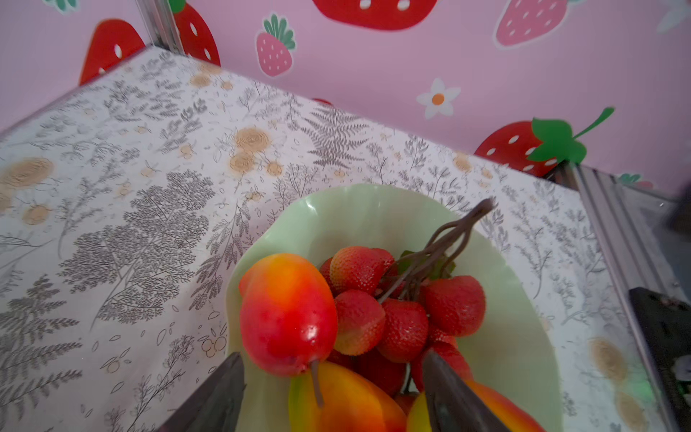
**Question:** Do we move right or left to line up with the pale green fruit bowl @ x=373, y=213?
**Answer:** Right.

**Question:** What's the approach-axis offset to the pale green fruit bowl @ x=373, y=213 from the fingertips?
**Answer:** ~0.132 metres.

